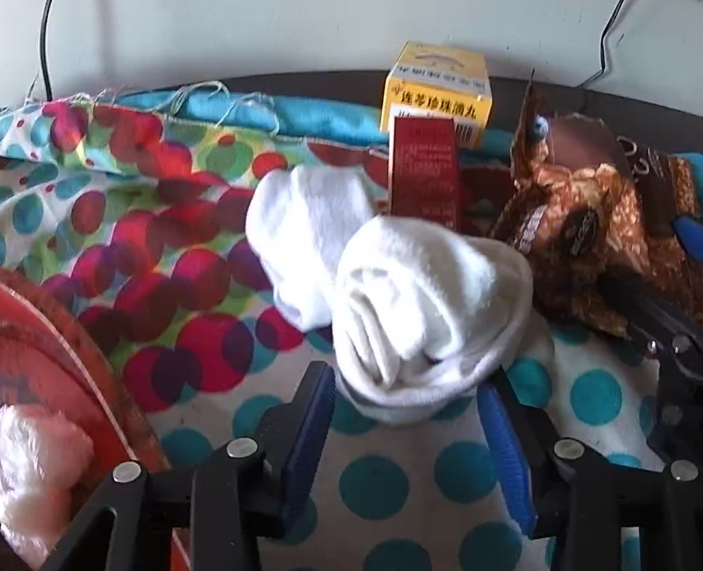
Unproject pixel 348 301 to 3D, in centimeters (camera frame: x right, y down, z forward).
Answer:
(-0.1, 0.4, 10.4)

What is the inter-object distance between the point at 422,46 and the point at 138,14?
195mm

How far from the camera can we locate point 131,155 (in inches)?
7.23

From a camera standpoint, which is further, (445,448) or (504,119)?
(504,119)

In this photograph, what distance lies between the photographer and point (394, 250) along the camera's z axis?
9.6cm

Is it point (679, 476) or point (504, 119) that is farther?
point (504, 119)

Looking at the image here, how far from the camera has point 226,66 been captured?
0.244 metres

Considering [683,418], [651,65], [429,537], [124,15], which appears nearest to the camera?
[683,418]

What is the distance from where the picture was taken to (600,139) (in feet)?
0.455

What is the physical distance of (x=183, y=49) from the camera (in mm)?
227

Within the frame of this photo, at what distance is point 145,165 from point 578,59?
30.6cm

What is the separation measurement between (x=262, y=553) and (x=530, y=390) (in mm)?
120

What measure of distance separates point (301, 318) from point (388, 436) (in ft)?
0.176

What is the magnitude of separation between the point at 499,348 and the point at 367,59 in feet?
0.747

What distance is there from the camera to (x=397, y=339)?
99 millimetres

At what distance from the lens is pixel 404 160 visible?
156 millimetres

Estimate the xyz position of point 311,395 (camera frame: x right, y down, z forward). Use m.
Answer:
(-0.011, 0.028, 0.099)

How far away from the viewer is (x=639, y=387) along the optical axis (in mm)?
140

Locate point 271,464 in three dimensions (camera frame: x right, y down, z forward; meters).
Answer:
(-0.017, 0.037, 0.075)

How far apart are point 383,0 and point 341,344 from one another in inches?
8.70

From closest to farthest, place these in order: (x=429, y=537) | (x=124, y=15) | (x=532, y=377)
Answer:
1. (x=429, y=537)
2. (x=532, y=377)
3. (x=124, y=15)

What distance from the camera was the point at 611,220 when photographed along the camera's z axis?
0.129 m

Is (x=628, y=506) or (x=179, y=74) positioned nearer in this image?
(x=628, y=506)
